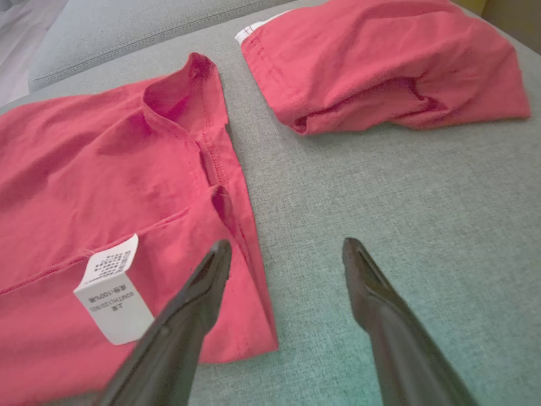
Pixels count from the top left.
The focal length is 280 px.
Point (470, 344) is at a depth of 10.8 cm.
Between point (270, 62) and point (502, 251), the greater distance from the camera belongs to point (270, 62).
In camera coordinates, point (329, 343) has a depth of 12.1 cm.
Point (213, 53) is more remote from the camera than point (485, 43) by 12.4 cm.
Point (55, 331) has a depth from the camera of 13.9 cm.
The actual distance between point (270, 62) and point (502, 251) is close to 19.5 cm.
